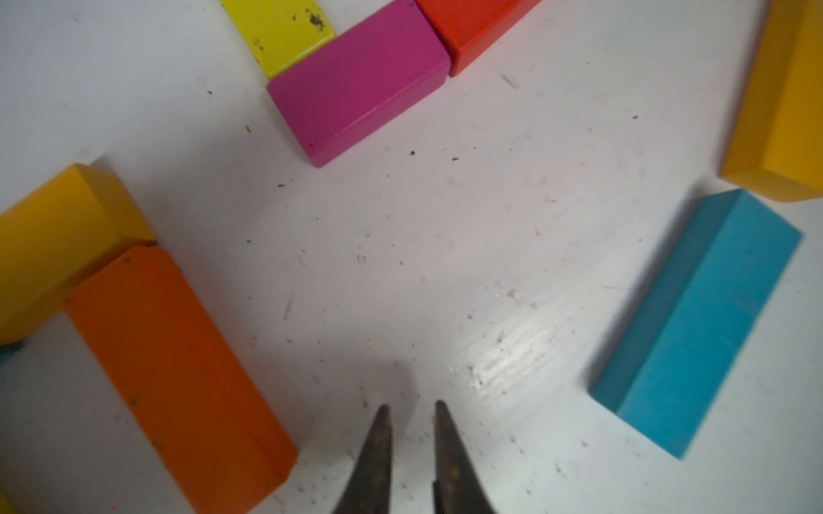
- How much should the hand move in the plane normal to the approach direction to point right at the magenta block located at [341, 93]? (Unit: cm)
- 2.4cm left, then 8.9cm up.
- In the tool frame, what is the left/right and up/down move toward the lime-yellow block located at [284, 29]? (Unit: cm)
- 4.4cm left, then 10.8cm up.
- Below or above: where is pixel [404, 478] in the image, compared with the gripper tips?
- Below.
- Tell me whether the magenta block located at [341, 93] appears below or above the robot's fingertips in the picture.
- Above.
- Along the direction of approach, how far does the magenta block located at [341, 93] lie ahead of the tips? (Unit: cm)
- 5.0cm.
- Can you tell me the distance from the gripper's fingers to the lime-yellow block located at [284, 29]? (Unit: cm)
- 13.1cm.
